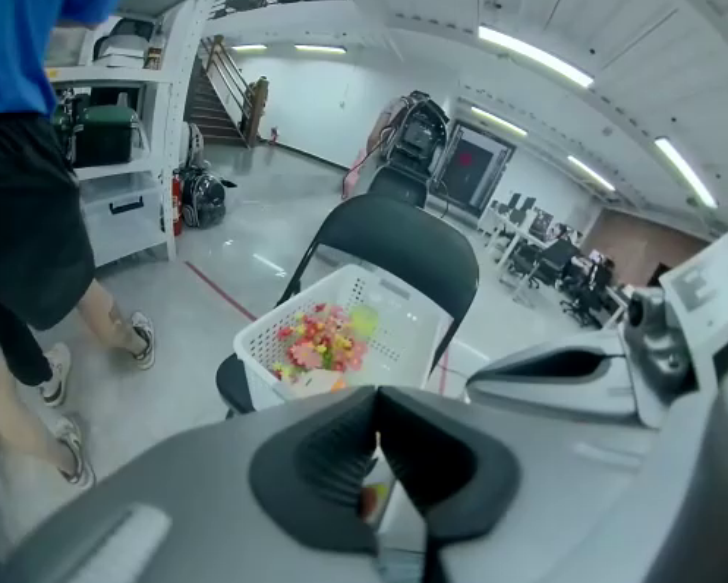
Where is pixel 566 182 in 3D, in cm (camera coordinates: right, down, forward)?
(478.3, -254.2, 370.9)

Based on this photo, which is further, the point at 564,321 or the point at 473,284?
the point at 564,321

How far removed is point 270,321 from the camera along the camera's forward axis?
12.41 inches

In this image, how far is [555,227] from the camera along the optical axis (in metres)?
2.75

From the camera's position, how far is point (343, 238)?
21.74 inches

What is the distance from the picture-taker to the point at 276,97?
374.5cm

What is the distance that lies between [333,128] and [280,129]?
1.35 m

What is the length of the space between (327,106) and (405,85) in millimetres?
1606

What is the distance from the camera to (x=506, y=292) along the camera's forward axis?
8.258 feet

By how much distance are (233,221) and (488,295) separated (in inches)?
103.24

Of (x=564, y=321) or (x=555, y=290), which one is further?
(x=555, y=290)

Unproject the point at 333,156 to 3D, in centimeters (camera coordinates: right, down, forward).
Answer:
(-65.5, -278.0, 406.6)

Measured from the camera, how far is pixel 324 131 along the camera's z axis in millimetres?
3874

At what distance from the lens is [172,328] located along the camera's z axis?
32.40 inches

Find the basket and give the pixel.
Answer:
(380,306)

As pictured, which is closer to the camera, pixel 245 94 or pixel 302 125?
pixel 245 94

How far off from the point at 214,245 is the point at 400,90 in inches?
158.49

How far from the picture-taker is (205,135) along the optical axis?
2.76 m
